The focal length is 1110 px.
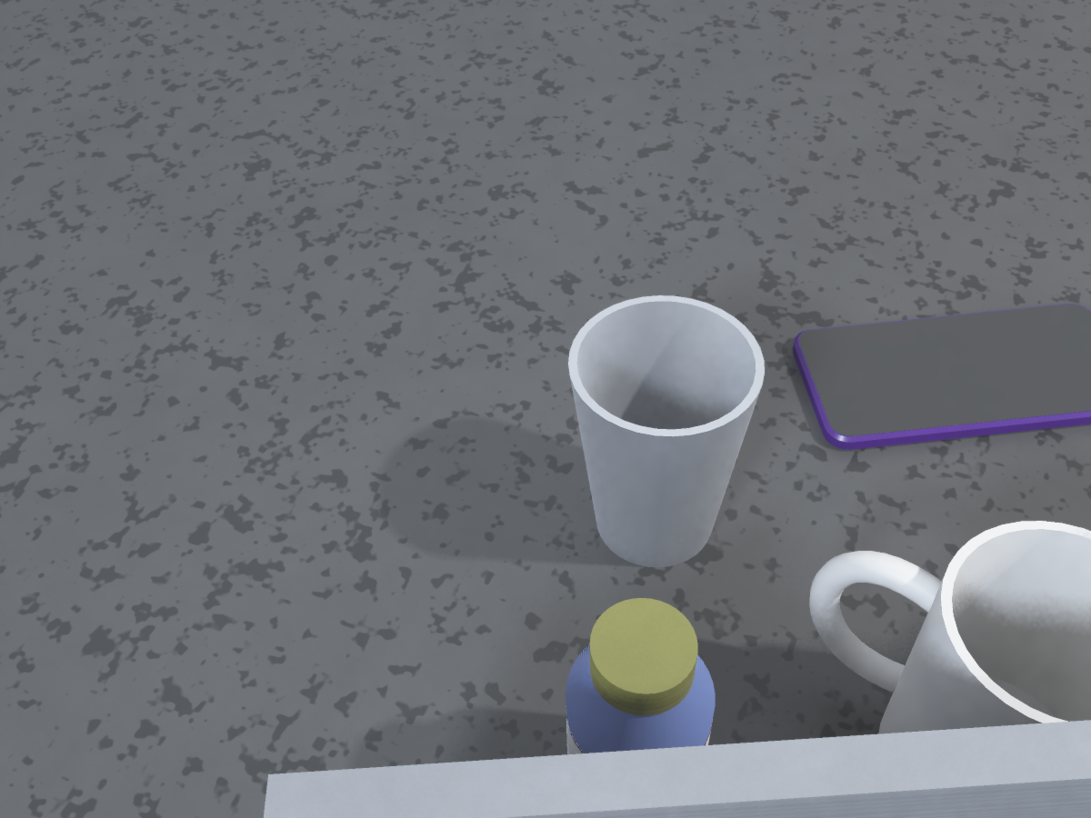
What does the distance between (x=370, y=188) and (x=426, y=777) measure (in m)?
0.41

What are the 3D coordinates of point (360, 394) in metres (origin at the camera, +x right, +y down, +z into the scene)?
(-0.084, -0.006, 0.502)

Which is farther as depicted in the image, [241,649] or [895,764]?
[241,649]

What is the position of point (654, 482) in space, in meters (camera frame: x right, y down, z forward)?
(0.038, 0.025, 0.384)

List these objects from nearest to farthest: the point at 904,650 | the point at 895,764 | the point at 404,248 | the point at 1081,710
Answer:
1. the point at 895,764
2. the point at 1081,710
3. the point at 904,650
4. the point at 404,248

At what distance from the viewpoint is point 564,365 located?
0.51 m

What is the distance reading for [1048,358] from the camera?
493mm

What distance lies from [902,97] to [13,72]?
1.786 feet

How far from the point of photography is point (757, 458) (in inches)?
18.53

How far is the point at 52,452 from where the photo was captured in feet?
1.59

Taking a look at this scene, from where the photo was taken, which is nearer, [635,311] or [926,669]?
[926,669]

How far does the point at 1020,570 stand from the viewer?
0.35m

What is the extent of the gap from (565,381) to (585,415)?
0.13 m

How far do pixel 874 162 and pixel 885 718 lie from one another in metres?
0.34

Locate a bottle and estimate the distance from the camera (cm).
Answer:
[639, 683], 30.0 cm

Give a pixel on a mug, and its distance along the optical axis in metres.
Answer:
[997, 621], 0.370 metres

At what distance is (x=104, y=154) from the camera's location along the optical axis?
63.2 cm

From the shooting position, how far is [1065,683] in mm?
373

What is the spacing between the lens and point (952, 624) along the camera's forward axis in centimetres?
31.1
